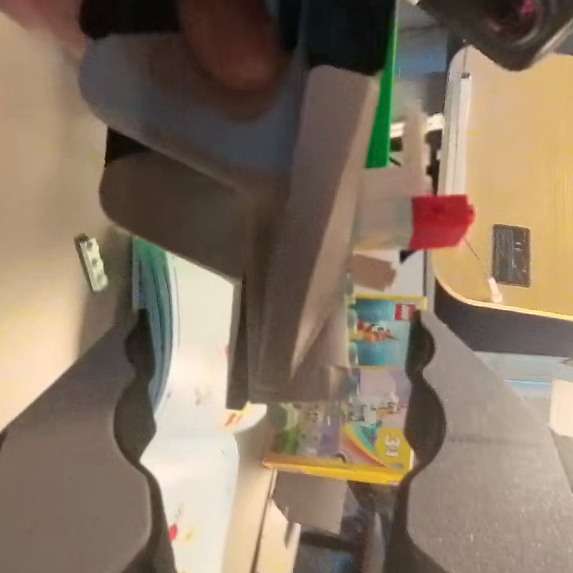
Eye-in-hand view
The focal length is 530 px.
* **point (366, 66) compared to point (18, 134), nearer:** Point (366, 66).
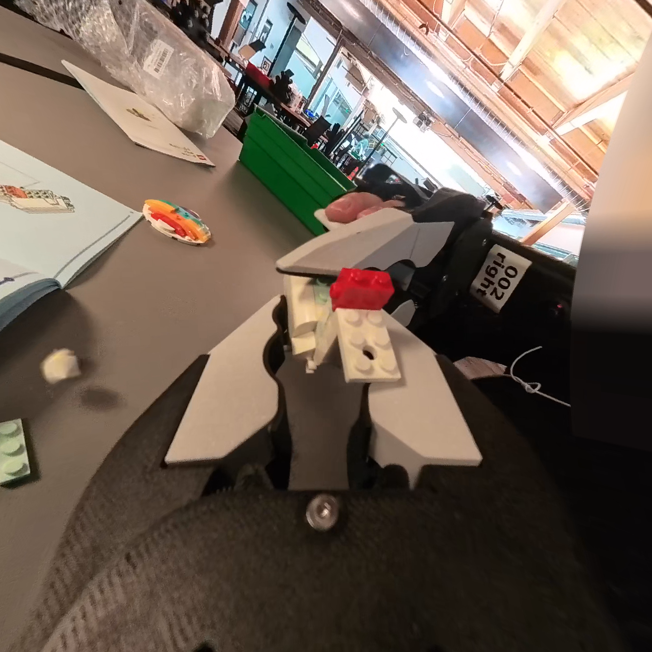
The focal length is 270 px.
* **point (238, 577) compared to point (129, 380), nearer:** Point (238, 577).
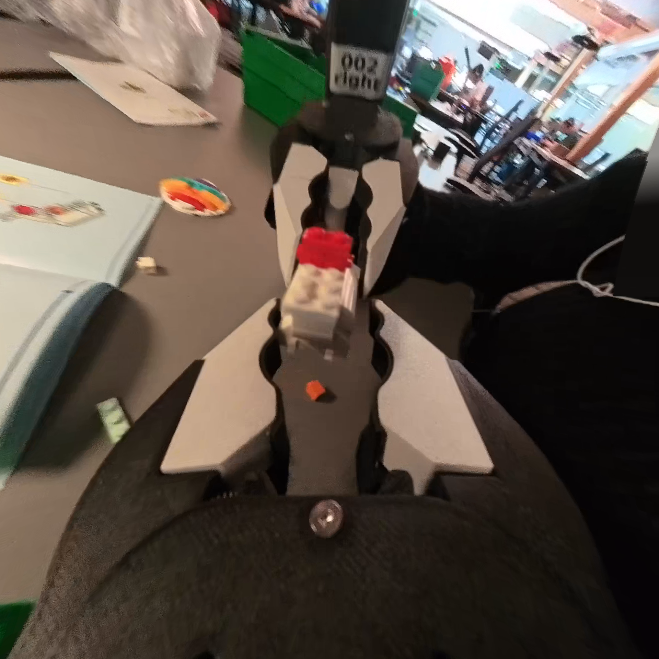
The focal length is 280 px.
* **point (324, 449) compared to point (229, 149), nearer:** Point (324, 449).
